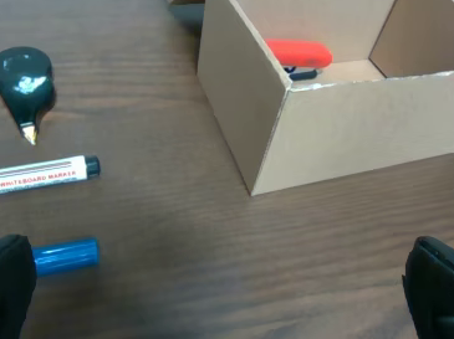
1. Does reaching the box at (367,98) mean moving the hand left or right?
[A] left
[B] right
B
2. Estimate how much forward motion is left before the fingertips draw level with the box at (367,98).
[A] 4 in
[B] 1 in
[C] 2 in
[D] 6 in
D
